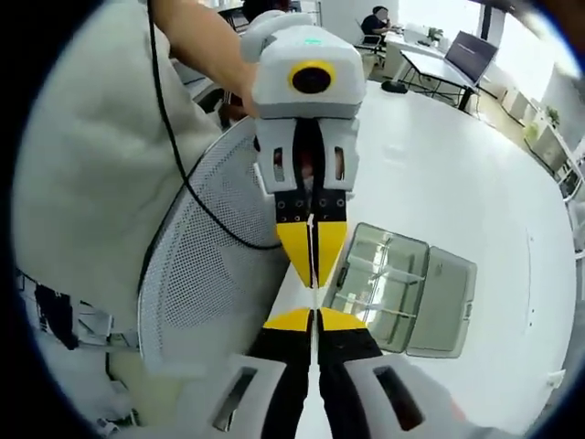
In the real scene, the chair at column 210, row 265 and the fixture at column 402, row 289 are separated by 281 mm, point to point.
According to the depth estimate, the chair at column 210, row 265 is 230 mm from the camera.
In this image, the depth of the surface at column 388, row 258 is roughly 285 mm.
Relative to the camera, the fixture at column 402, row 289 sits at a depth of 261 mm.
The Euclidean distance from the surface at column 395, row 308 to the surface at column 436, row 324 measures 73 mm.
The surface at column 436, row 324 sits 208 mm from the camera.
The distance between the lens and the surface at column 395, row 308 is 249 mm.
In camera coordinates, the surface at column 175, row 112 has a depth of 162 mm.
